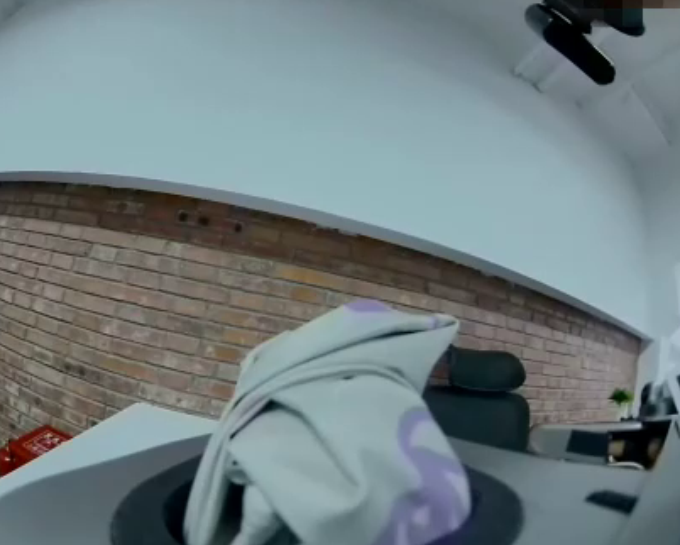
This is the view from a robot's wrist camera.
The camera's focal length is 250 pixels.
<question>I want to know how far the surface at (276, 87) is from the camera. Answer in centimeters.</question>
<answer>Approx. 78.0 centimeters</answer>
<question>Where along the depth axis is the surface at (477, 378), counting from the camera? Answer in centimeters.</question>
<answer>Approx. 71.9 centimeters</answer>
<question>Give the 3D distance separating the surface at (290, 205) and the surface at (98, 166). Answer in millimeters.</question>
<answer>Approx. 641 millimeters</answer>
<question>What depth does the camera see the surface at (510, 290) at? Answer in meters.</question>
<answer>Approx. 0.990 meters</answer>
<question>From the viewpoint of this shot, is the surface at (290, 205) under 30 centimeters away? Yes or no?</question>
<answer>No</answer>
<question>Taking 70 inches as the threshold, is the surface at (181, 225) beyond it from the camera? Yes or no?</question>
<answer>No</answer>
